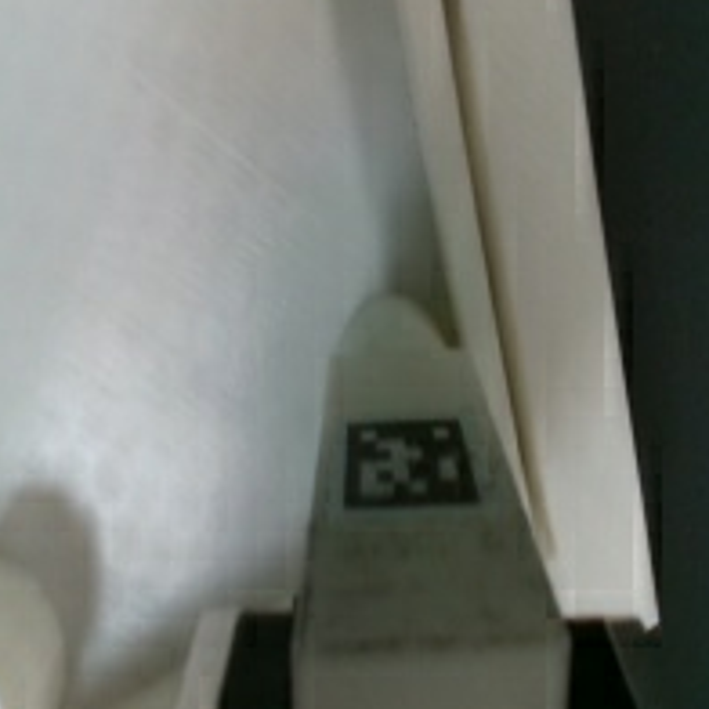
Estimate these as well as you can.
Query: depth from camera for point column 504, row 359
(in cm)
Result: Depth: 12.0cm.
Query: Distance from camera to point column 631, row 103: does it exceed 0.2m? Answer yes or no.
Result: no
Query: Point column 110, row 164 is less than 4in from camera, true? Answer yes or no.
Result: no
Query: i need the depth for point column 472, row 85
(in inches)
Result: Approximately 4.4in.
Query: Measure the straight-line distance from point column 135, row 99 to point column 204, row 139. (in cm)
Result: It comes to 1.6cm.
